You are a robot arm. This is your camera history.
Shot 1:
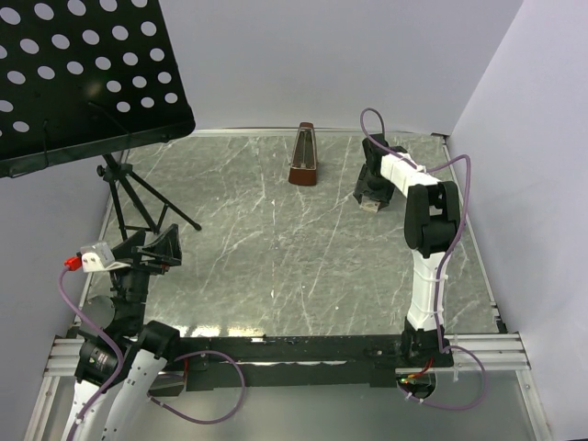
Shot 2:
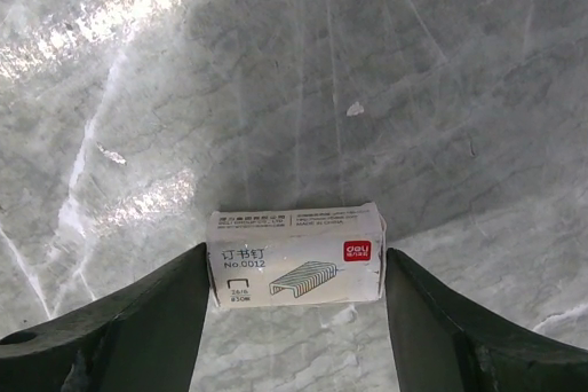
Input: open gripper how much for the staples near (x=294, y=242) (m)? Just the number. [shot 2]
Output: 0.031
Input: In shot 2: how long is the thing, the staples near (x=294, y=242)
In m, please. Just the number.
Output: 0.055
